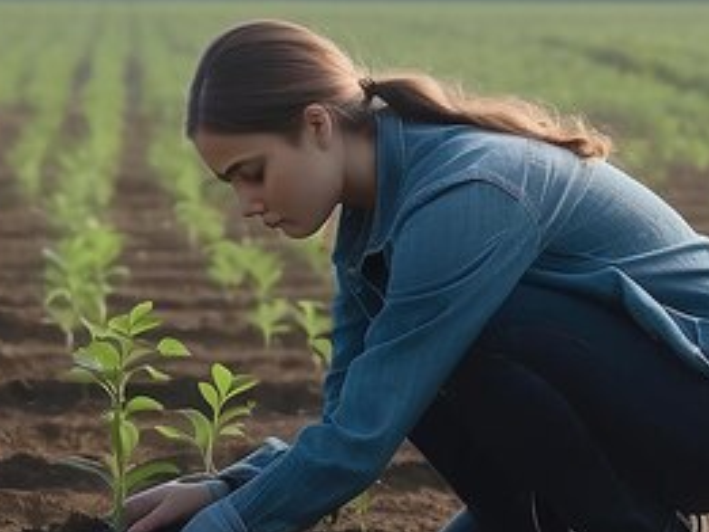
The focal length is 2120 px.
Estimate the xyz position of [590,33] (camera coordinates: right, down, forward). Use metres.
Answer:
(4.31, -4.23, 38.88)

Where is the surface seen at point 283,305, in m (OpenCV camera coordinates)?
(-0.23, 0.13, 6.88)

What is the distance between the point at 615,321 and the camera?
382 cm

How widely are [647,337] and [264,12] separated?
48.1 meters

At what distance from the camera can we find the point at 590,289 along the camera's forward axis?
3791 mm

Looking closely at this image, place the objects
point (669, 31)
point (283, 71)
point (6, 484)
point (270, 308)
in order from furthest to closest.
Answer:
1. point (669, 31)
2. point (270, 308)
3. point (6, 484)
4. point (283, 71)

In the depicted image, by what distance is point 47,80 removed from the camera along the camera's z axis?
80.7ft

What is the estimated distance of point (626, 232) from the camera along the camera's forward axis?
3.87 meters

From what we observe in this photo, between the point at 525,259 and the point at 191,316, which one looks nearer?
the point at 525,259

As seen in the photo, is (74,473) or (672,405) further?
(74,473)

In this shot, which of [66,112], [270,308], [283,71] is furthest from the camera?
[66,112]

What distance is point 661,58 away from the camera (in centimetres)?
2843

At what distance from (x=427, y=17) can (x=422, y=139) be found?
4790 centimetres

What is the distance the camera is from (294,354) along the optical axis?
7.29 metres

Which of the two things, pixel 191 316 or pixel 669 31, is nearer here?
pixel 191 316

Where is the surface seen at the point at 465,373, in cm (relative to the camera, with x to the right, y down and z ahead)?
(20, 19, 375)

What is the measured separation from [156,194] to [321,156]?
922 cm

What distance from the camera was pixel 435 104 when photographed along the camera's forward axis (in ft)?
12.5

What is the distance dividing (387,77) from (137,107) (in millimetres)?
17574

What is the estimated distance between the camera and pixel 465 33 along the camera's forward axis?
132 ft

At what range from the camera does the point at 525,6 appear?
63439mm

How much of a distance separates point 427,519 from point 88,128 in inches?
524

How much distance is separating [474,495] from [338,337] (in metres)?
0.40
